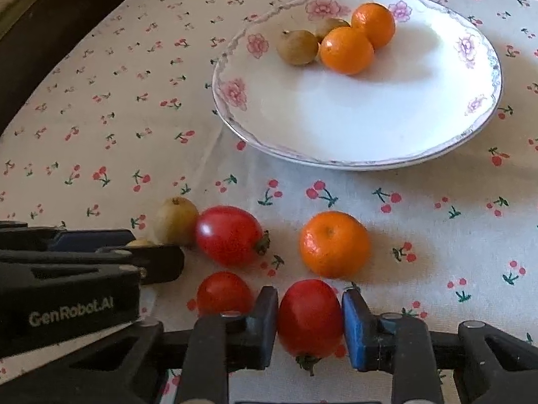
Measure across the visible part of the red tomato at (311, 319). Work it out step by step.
Actual size ≈ 2.6 cm
Edge pixels: (284, 348), (335, 295)
Size in pixels = √((335 − 284)² + (348 − 295)²) = 74 px
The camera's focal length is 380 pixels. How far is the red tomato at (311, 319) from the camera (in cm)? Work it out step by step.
Depth = focal length × actual size / size in pixels = 380 × 2.6 / 74 = 13.4 cm
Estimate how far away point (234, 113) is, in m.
0.217
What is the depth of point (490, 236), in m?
0.188
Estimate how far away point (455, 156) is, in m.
0.214
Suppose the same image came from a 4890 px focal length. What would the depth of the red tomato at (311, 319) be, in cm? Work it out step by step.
Depth = focal length × actual size / size in pixels = 4890 × 2.6 / 74 = 171.8 cm
